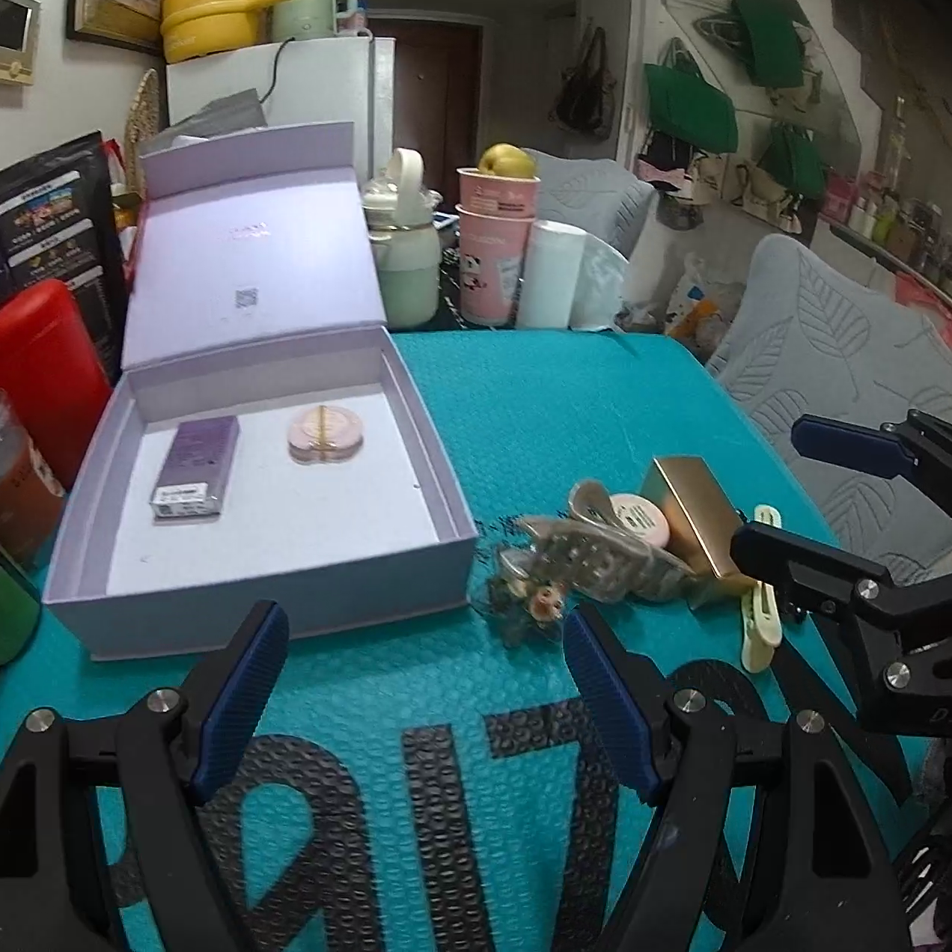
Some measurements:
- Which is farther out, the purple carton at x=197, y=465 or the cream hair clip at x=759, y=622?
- the purple carton
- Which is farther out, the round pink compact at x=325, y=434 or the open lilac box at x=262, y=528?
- the round pink compact
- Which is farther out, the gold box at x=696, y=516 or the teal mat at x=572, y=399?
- the teal mat
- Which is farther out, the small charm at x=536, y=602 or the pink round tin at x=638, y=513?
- the pink round tin
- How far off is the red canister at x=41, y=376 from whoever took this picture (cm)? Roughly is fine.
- 23 cm
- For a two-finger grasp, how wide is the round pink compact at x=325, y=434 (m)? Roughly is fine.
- 0.05 m
